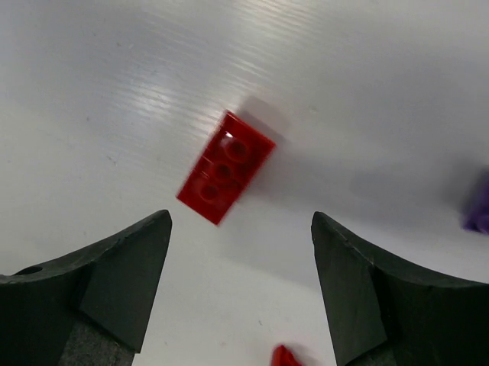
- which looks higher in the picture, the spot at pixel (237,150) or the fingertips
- the spot at pixel (237,150)
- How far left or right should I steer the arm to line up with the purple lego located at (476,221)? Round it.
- right 0.13m
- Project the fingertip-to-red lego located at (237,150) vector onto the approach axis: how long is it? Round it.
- about 0.03m
